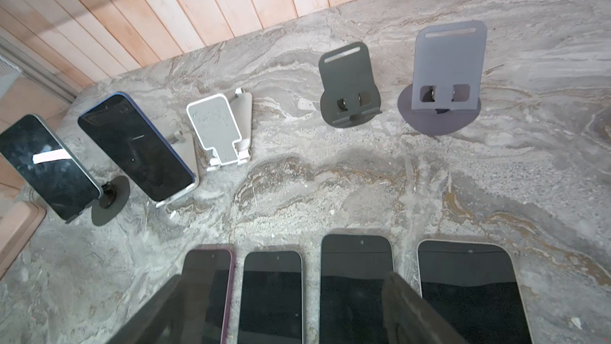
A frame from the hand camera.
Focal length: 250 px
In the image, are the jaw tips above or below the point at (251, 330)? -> above
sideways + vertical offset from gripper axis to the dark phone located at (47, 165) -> left 34.1 cm, then down 9.8 cm
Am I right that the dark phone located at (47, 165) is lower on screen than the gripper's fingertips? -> no
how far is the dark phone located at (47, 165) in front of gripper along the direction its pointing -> about 25.1 cm
